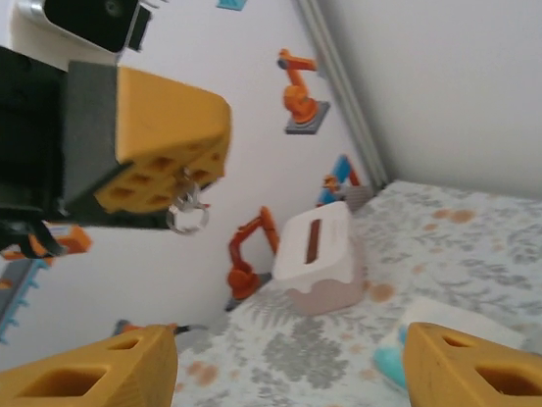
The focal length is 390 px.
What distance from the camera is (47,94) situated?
165 mm

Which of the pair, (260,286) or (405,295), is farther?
(260,286)

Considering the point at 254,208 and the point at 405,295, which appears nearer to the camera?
the point at 405,295

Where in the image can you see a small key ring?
(187,215)

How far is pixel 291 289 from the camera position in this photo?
0.593 metres

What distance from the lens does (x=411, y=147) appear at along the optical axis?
0.832 meters

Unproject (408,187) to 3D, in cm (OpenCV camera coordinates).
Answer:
(29.5, -3.4, 81.7)

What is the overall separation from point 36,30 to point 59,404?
17.4 centimetres

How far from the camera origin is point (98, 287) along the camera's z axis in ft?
2.292

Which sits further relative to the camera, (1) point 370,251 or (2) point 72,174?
(1) point 370,251

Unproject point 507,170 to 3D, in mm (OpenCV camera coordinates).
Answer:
(413, -58, 653)

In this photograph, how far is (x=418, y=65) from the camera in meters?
0.687

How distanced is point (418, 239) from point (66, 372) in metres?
0.649

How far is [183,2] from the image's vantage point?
68.7cm

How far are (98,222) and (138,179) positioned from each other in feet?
0.121

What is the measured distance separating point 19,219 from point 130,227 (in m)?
0.046

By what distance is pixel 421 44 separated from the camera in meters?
0.656

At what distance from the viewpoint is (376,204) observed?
0.818 metres
